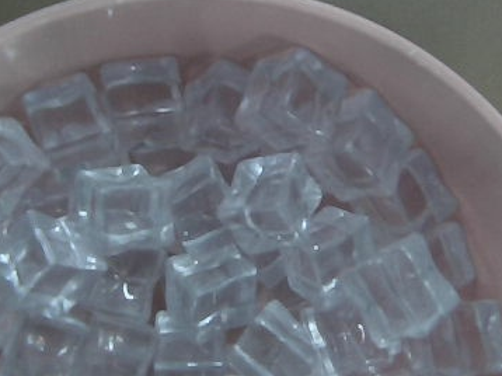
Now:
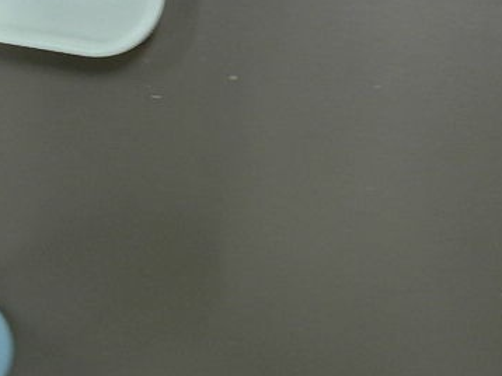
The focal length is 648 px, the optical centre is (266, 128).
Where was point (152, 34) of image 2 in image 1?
out of view
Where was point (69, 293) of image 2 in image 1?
out of view
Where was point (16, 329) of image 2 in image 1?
out of view
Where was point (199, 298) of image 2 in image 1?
out of view
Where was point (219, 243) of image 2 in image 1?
out of view
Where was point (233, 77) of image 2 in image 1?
out of view
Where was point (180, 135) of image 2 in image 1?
out of view
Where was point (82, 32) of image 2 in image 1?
out of view
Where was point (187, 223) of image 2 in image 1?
out of view
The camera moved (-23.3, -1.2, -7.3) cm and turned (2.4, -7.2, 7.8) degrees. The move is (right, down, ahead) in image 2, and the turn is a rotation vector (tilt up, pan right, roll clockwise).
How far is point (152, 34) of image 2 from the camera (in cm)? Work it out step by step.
Same point in image 1: out of view, so can't triangulate
Depth by eye: about 34.0 cm
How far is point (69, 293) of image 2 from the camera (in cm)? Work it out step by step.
Same point in image 1: out of view, so can't triangulate
Depth by eye: about 33.1 cm
